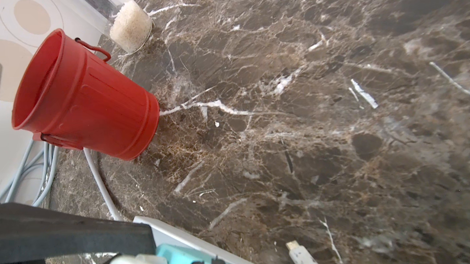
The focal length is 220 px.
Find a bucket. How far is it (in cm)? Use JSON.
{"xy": [84, 98], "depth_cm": 20.4}
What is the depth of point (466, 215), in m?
0.111
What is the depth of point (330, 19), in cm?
18.3
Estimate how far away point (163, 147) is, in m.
0.253
